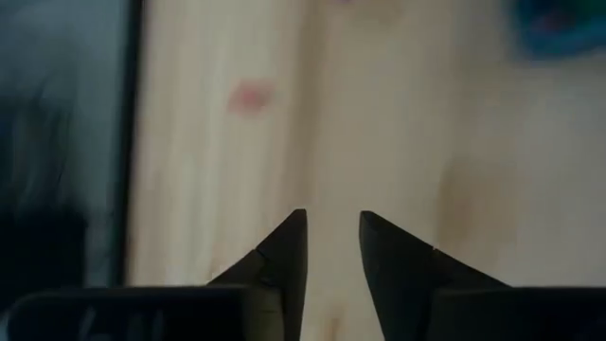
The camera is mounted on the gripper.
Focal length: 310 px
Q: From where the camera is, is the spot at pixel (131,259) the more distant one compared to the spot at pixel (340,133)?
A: yep
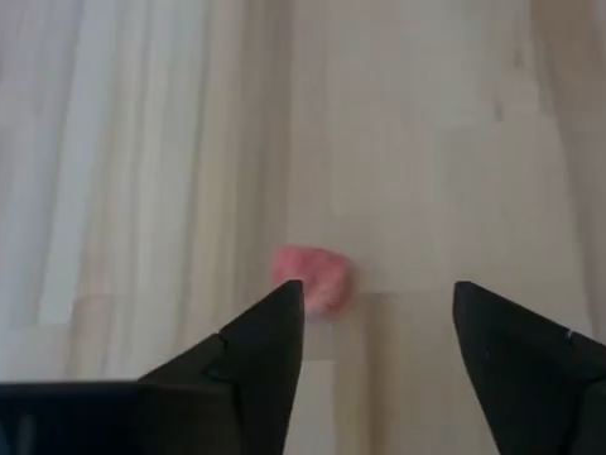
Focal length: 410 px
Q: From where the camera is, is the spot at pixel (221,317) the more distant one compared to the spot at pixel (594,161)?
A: yep
